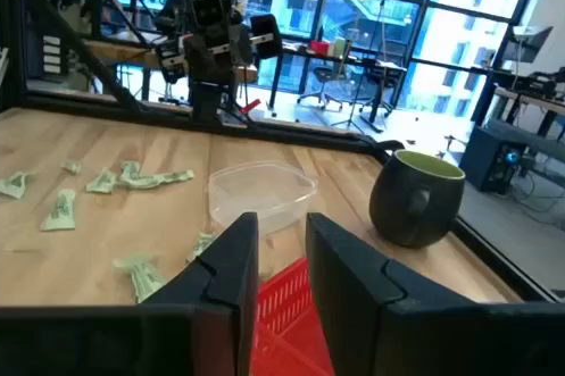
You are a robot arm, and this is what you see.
The side of the image the mug must move toward to reach the red basket at pixel (288, 347) is the left.
the mug is the destination; in depth from the camera, the red basket at pixel (288, 347) goes farther
Gripper direction (vertical, image) to get away from the red basket at pixel (288, 347): up.
The red basket at pixel (288, 347) is the target; the vertical direction the mug needs to travel in the image is down.
